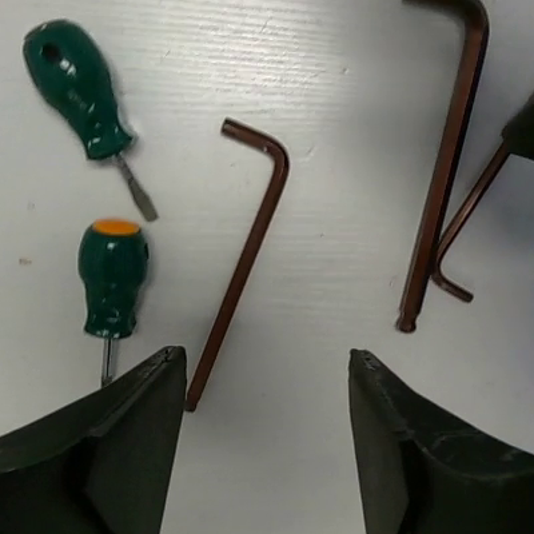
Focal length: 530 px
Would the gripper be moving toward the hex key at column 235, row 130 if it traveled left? Yes.
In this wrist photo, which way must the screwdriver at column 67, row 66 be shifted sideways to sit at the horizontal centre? right
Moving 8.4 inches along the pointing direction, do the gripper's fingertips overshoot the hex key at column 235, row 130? Yes.
